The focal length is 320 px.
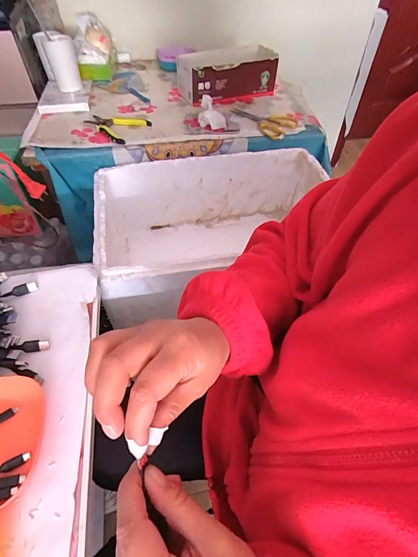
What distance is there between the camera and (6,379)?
387 mm

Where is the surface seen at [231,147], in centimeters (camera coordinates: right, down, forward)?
(5.5, -31.7, 78.3)

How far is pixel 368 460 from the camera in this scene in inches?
7.76

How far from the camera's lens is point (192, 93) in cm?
85.3

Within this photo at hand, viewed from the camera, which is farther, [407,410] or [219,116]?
[219,116]

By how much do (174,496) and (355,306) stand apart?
0.173m

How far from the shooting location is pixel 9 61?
31.23 inches

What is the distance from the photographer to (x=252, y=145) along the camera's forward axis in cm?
78.4

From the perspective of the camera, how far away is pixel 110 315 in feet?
2.022

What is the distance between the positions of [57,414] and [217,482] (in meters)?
0.205

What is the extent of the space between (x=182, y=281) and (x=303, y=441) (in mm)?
378

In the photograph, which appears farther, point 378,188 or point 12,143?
point 12,143

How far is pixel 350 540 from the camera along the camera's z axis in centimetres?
20.0

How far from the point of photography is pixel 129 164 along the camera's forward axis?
75.2cm

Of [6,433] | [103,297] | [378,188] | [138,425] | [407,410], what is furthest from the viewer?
[103,297]

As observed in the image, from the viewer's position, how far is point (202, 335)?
247 mm

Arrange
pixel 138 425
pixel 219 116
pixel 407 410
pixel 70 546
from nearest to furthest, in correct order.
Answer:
pixel 407 410 < pixel 138 425 < pixel 70 546 < pixel 219 116

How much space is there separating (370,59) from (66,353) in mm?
1646

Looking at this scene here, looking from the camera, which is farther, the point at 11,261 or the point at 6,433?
the point at 11,261

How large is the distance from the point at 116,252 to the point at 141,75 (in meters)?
0.586

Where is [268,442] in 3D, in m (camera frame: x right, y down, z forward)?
(0.052, 0.144, 0.285)

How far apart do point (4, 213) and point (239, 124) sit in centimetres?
69.1

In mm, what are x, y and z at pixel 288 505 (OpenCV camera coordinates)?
(59, 169, 243)
